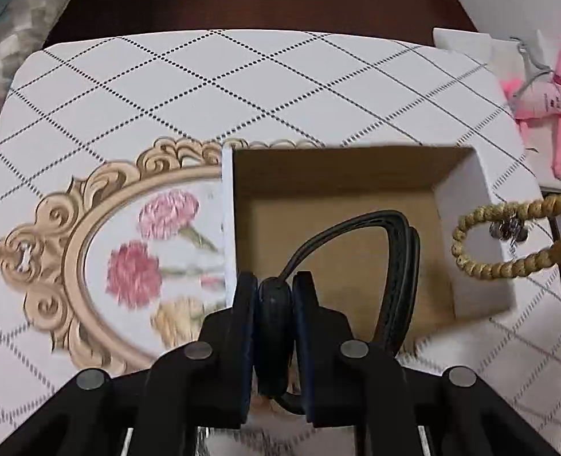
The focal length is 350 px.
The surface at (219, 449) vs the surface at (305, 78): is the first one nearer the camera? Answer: yes
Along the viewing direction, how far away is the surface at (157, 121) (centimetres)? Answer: approximately 27 cm
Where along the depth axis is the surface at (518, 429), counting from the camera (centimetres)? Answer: approximately 5 cm
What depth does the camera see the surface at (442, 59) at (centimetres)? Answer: approximately 34 cm
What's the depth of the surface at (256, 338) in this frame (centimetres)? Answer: approximately 11 cm
